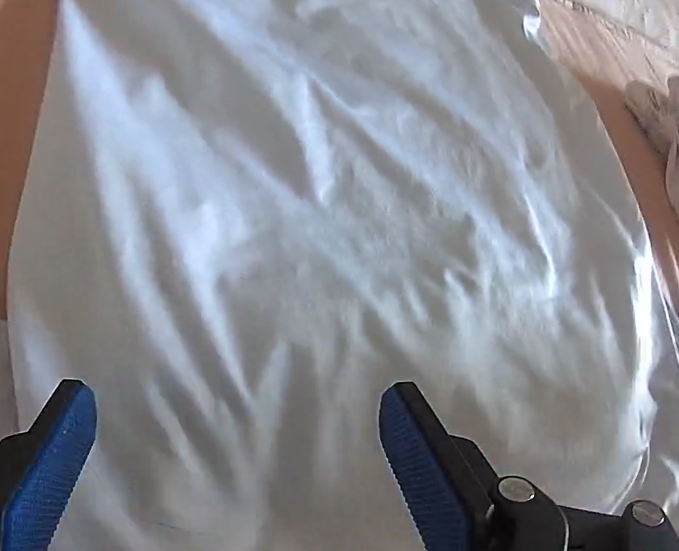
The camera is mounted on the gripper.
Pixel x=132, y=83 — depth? roughly 178 mm
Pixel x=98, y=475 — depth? roughly 126 mm
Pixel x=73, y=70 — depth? roughly 165 mm
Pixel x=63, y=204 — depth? roughly 148 mm
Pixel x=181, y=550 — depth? roughly 128 mm
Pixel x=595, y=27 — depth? roughly 453 mm
